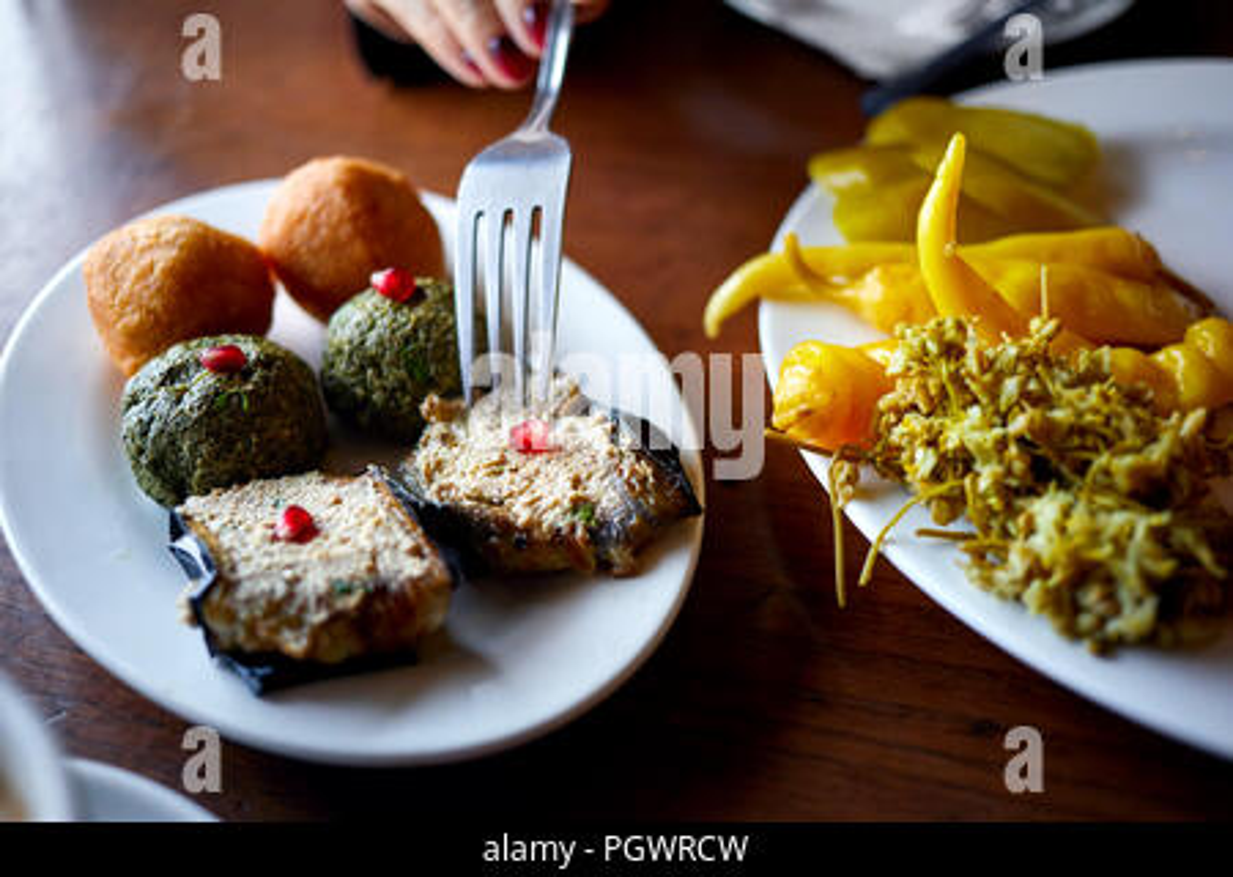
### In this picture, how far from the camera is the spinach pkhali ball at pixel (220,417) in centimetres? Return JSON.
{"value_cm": 37.8}

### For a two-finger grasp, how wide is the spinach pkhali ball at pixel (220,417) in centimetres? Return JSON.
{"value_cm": 4.6}

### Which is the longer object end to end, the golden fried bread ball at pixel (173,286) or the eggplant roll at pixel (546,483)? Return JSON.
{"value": "eggplant roll"}

